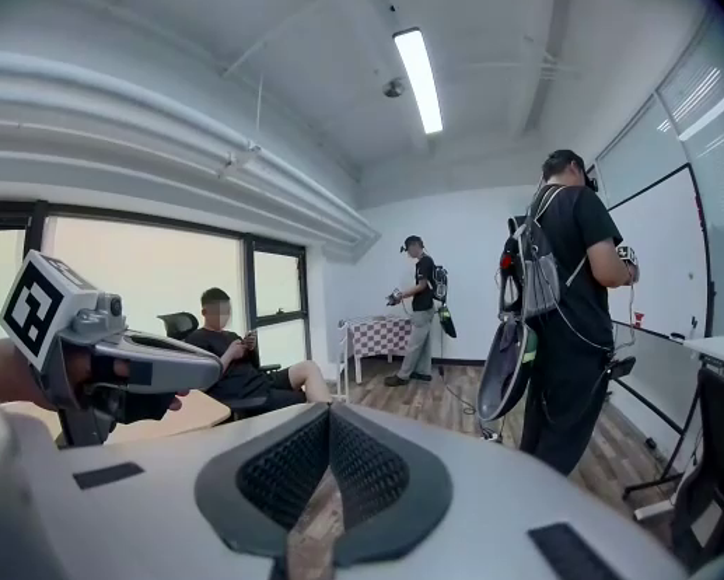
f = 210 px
Distance to the spot at (312, 327) exceeds distance to the spot at (261, 210) by how much? Report lengths in cm. Answer in JSON.
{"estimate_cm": 104}
What's the camera's distance to the spot at (369, 130)? Report lengths in cm. Answer in JSON.
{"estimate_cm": 260}
Farther one, the spot at (432, 189) or the spot at (214, 297)? Answer in JSON.
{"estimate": "spot at (432, 189)"}
